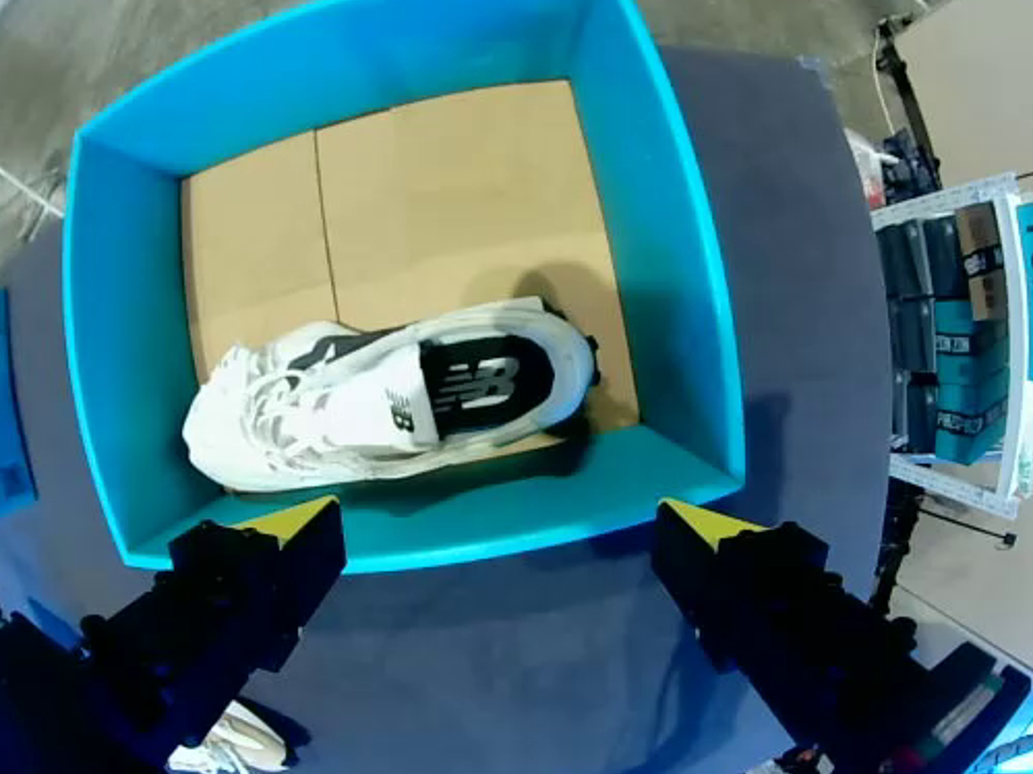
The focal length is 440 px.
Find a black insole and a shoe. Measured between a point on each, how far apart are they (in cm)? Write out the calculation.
Black insole: pixel (483, 381), depth ≈ 27.2 cm
Shoe: pixel (328, 429), depth ≈ 23.0 cm
Difference in the image plane ≈ 9.0 cm
Depth difference = 27.2 − 23.0 = 4.2 cm
Straight-line distance = √(difference in the image plane² + depth difference²) = √(9.0² + 4.2²) = 9.9 cm
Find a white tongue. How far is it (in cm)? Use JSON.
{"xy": [377, 408], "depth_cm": 22.2}
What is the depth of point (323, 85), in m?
0.249
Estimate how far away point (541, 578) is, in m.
0.324
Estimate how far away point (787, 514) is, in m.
0.331
